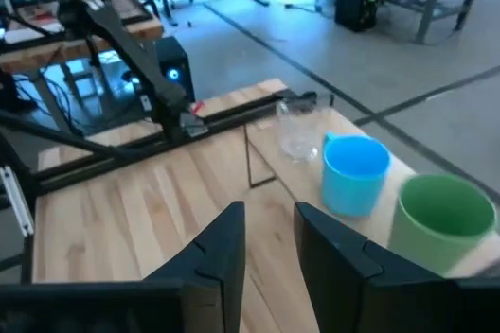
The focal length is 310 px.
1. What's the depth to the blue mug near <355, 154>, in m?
0.438
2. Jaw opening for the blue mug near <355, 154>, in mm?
74
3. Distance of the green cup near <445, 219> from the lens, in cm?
33.9
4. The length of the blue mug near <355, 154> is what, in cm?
11.0
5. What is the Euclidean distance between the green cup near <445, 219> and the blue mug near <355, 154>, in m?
0.140
